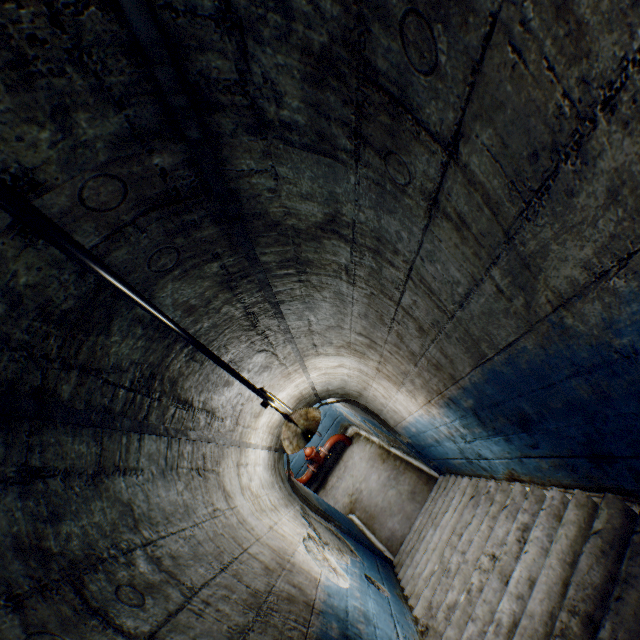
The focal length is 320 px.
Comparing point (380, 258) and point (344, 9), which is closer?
point (344, 9)

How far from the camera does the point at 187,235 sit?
3.64 feet

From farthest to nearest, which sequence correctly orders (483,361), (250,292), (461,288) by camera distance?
(483,361), (250,292), (461,288)

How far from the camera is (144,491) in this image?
4.60 feet

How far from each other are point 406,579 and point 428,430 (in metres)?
2.30

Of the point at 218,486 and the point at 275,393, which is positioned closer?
the point at 218,486

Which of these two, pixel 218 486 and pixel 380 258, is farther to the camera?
pixel 218 486

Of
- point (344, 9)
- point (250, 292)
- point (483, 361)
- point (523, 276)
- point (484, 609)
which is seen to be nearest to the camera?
point (344, 9)

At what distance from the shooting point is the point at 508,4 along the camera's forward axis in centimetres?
61

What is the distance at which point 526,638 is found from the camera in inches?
79.5

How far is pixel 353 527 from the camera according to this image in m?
5.88

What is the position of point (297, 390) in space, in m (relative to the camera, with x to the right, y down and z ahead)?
(-0.25, 0.78, 3.55)

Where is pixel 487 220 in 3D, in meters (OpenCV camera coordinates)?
(0.54, -0.32, 1.03)

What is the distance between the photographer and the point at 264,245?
1356mm

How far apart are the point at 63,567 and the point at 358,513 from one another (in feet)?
22.4

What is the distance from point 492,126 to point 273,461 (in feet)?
12.9

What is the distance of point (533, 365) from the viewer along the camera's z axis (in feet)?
4.90

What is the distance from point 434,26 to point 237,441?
262 cm

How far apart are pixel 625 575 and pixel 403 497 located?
4988 millimetres

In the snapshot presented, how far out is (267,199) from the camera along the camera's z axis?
115 centimetres

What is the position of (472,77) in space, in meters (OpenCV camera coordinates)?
(0.35, -0.56, 0.73)

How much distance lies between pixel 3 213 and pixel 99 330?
17.3 inches

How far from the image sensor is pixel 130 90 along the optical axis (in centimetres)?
72
